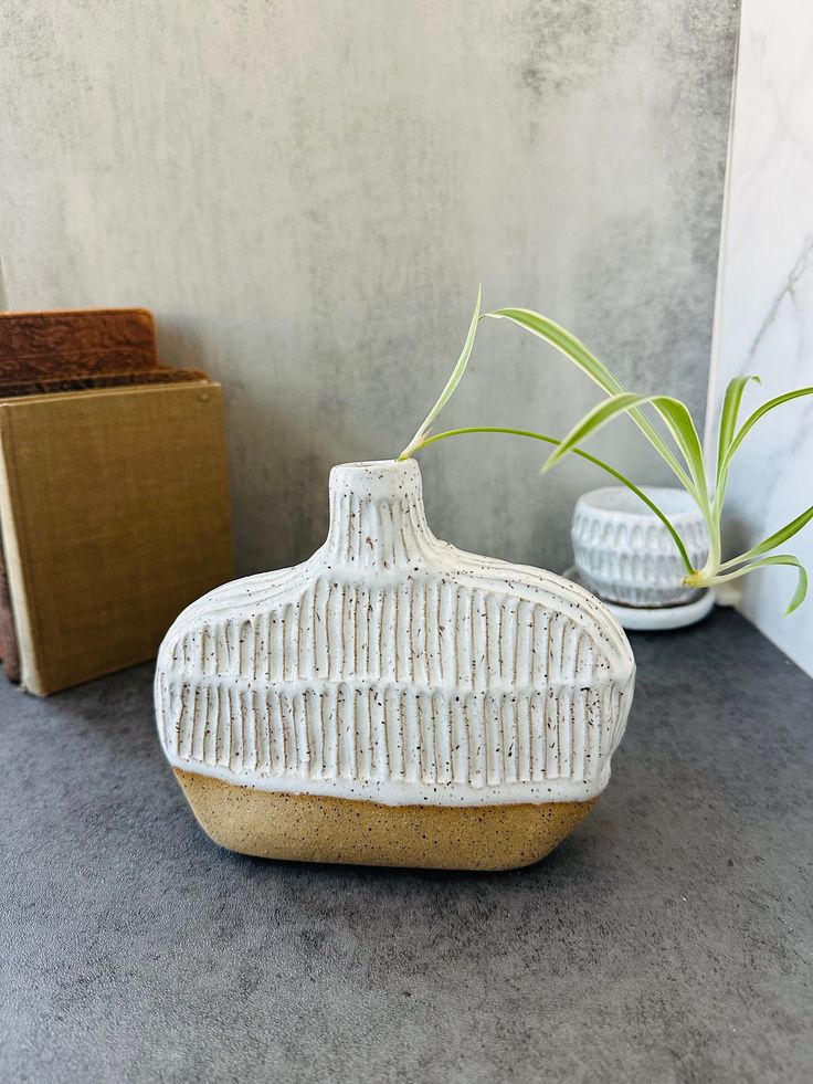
Operator: Who's closer to the camera, the white saucer under planter @ (655,612) or the arching green leaf blade @ (589,368)?
A) the white saucer under planter B) the arching green leaf blade
Robot: B
Operator: Which one's nearer, the small white planter @ (636,545) or the white ceramic vase @ (394,695)?
A) the white ceramic vase B) the small white planter
Robot: A
Operator: The surface at (125,866) is how far from the camera?
A) 53.9 cm B) 27.6 cm
Robot: A
